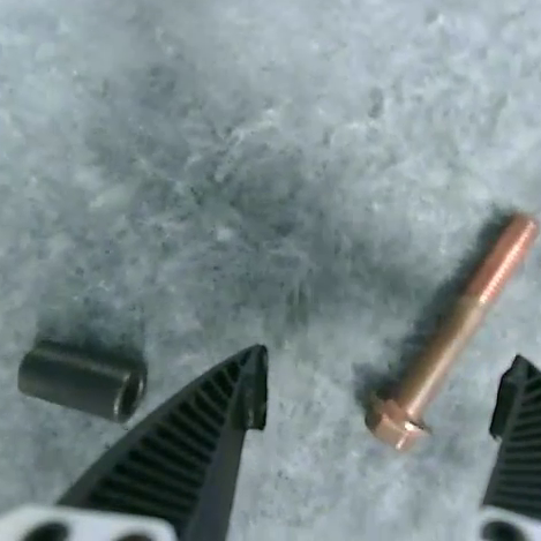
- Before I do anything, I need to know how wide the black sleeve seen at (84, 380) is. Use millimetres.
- 18 millimetres
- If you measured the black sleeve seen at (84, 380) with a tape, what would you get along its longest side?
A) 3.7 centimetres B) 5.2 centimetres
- A
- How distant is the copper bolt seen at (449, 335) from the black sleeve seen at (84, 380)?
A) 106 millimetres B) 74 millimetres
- A
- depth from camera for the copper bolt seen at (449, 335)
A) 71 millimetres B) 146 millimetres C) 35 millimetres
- B
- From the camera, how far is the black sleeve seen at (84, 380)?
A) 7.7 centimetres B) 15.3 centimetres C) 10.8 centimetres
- B
